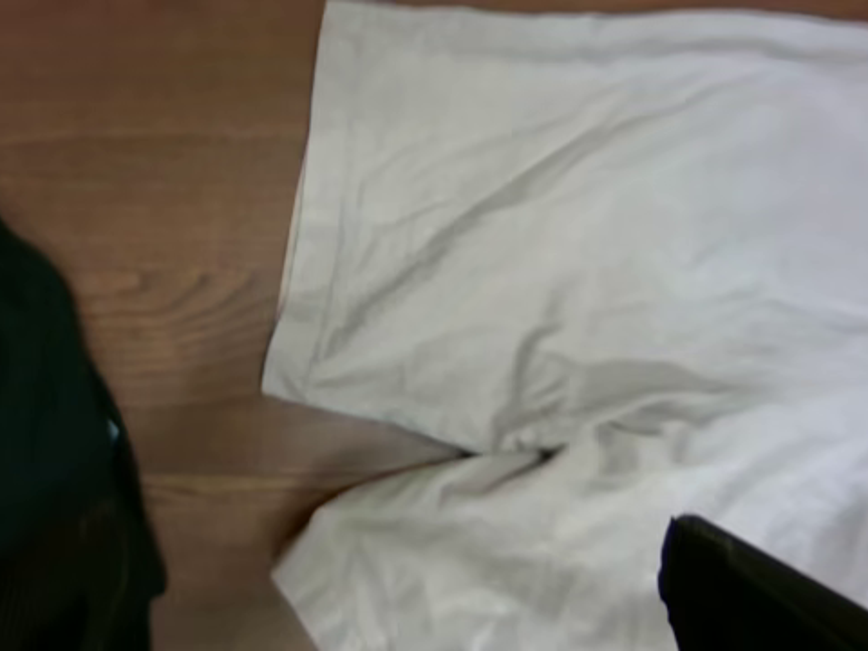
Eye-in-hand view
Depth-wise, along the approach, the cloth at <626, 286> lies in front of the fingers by 29.4 cm.
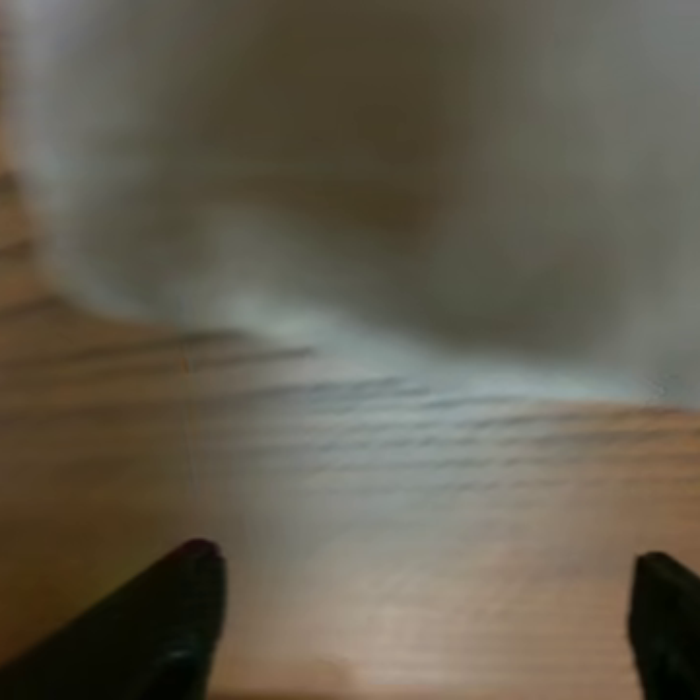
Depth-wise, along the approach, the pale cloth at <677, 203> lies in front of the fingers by 5.8 cm.
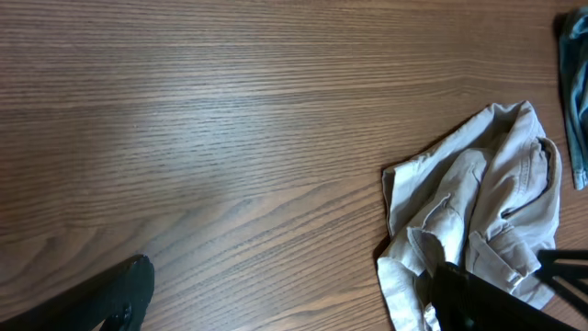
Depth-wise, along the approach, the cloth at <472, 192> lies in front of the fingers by 22.5 cm.
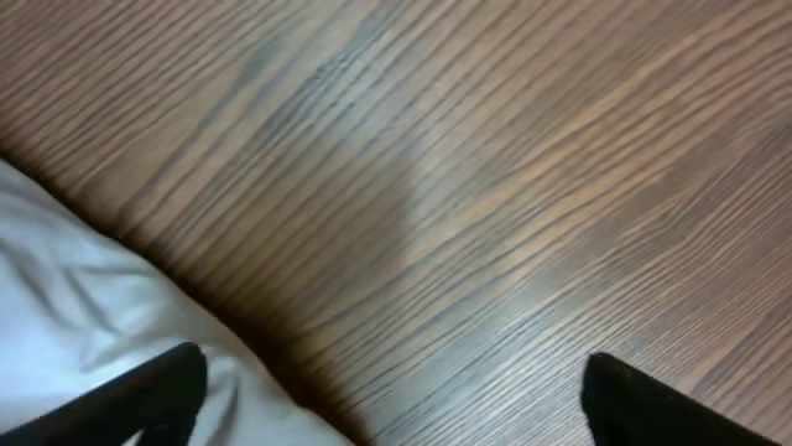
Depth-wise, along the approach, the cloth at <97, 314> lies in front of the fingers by 5.3 cm.
